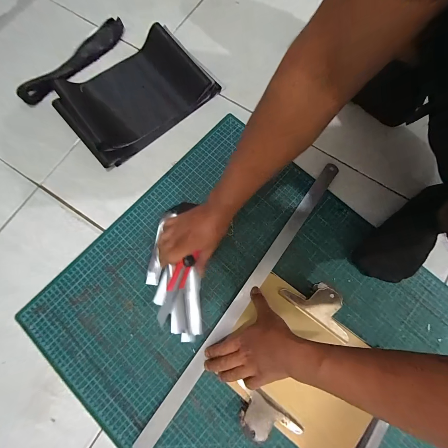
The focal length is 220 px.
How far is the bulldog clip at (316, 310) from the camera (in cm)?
40.6
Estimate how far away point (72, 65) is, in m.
0.512
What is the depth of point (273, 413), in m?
0.345
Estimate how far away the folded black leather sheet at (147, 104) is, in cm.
50.0
